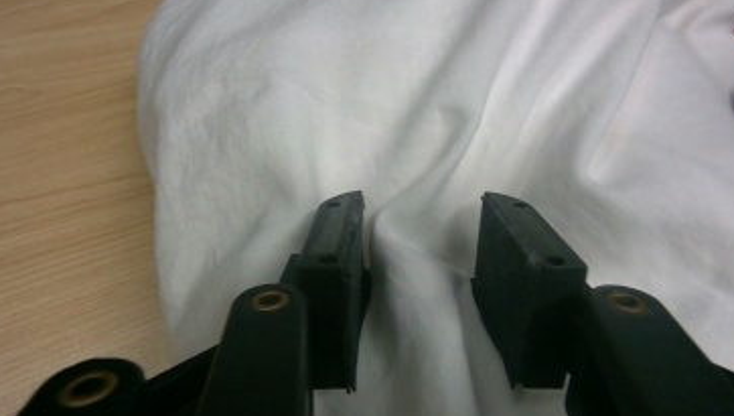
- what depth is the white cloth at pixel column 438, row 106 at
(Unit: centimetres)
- 13.4 centimetres
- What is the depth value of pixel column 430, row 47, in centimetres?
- 14.6 centimetres
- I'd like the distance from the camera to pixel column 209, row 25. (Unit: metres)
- 0.144 metres
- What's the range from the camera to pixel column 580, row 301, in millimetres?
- 72 millimetres
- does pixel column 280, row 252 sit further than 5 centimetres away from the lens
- Yes
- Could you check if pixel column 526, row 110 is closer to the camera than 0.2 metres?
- Yes
